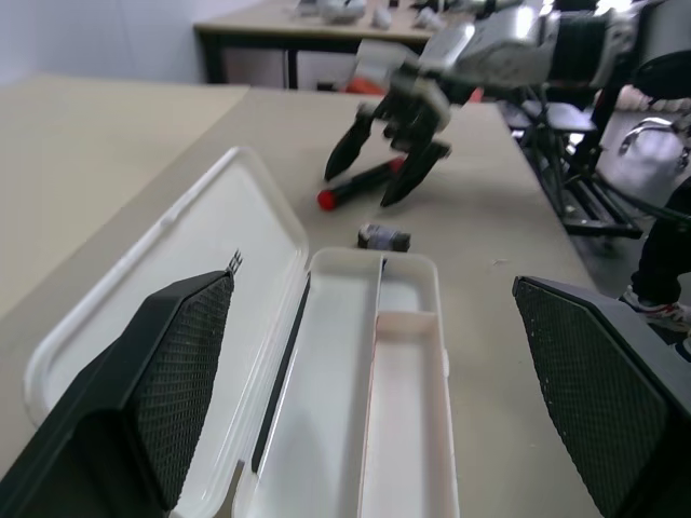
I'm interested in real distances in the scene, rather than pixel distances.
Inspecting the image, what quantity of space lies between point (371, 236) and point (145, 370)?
26.8 cm

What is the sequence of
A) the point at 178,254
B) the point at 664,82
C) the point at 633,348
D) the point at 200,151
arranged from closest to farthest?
the point at 633,348
the point at 178,254
the point at 664,82
the point at 200,151

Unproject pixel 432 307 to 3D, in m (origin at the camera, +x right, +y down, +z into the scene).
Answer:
(0.056, 0.030, 0.267)

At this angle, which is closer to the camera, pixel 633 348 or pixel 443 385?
pixel 633 348

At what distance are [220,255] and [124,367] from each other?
0.160m

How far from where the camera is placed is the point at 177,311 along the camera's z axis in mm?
72

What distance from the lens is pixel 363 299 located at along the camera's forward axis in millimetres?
276

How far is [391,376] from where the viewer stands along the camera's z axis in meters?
0.227

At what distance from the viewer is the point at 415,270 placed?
293 mm

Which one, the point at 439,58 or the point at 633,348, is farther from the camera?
the point at 439,58

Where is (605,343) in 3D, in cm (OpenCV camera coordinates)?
(4.3, 1.4, 6.8)

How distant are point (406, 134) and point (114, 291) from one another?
0.285 metres

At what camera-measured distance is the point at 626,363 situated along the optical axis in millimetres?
63

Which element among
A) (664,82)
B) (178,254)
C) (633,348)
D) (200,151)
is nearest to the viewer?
(633,348)

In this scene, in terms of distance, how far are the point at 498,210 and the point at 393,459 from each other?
25.9cm

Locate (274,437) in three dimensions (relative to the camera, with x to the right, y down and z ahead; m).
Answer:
(-0.032, 0.083, 0.197)

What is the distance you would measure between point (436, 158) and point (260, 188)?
0.545 feet

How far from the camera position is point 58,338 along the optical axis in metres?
0.127

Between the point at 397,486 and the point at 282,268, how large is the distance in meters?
0.142

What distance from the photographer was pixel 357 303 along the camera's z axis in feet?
0.894

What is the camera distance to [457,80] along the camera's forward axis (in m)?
0.362

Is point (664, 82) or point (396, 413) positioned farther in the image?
point (664, 82)

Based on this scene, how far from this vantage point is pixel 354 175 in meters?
0.434
